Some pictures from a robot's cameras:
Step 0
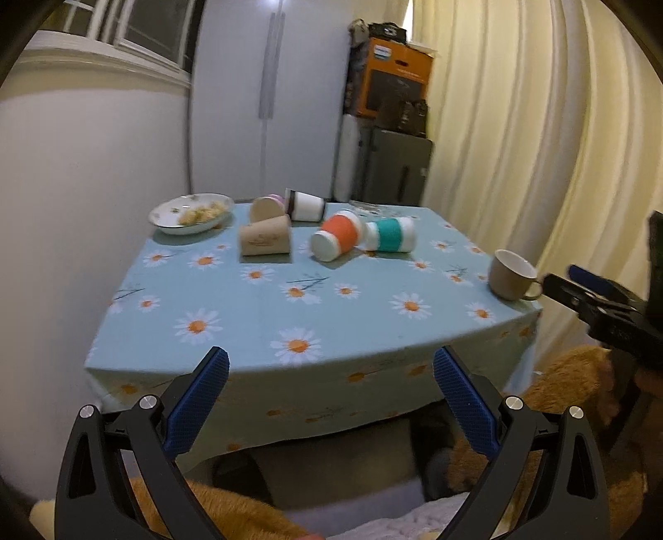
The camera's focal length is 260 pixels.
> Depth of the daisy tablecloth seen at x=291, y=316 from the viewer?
Around 33.6 centimetres
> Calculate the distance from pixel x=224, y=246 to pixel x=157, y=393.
Around 30.0 centimetres
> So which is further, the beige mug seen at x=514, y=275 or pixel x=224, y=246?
Pixel x=224, y=246
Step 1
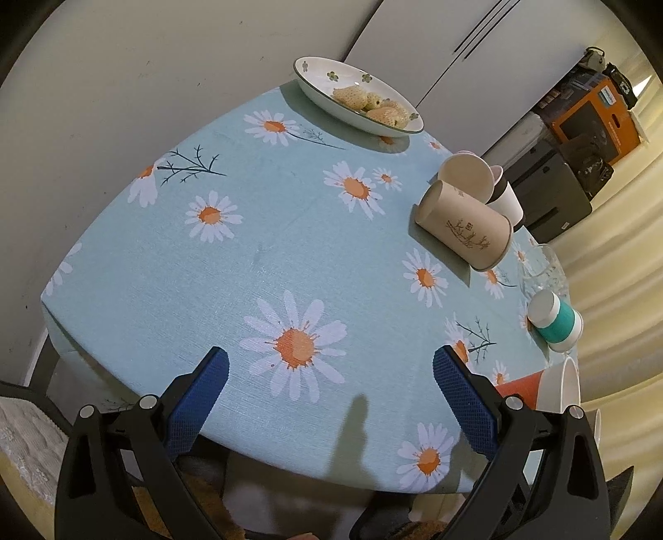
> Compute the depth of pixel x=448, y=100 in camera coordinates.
Around 110.3 centimetres
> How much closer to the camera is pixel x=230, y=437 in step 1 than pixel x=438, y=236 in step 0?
50.5 centimetres
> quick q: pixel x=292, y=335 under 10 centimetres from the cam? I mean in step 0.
Nope
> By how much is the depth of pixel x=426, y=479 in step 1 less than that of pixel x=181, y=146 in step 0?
109.9 centimetres
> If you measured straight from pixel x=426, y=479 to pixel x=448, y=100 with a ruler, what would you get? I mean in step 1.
Around 162.7 centimetres
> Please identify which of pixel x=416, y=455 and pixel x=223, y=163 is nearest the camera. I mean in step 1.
Pixel x=416, y=455
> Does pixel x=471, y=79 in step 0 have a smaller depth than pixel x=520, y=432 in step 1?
Nope
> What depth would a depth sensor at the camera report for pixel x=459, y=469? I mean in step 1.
Around 15.2 centimetres
